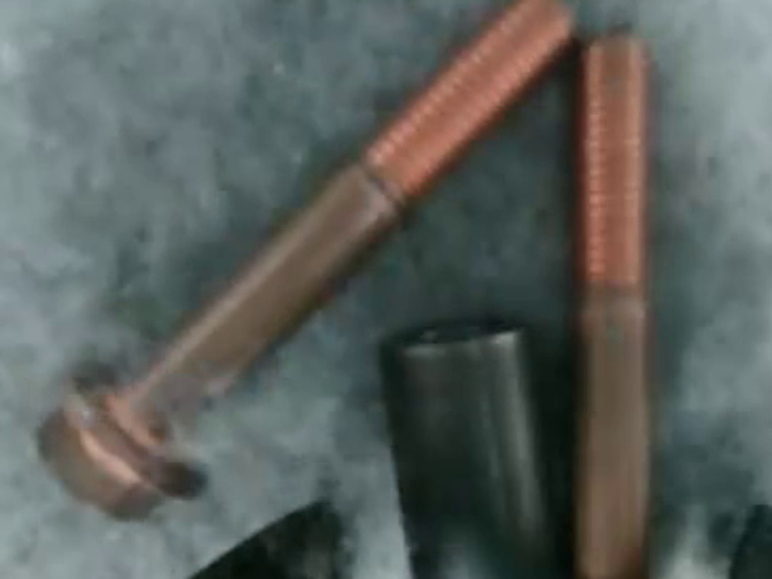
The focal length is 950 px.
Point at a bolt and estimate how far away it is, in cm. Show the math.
Position in the image: (109, 440)
Edge pixels: (74, 496), (495, 120)
Span in pixels = √((495 − 74)² + (496 − 120)²) = 564 px
True span ≈ 6.3 cm
Depth = focal length × true span ÷ span in pixels = 950 × 6.3 ÷ 564 = 10.6 cm
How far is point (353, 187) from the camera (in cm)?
10.8
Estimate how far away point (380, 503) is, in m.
0.120
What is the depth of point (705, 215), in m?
0.116
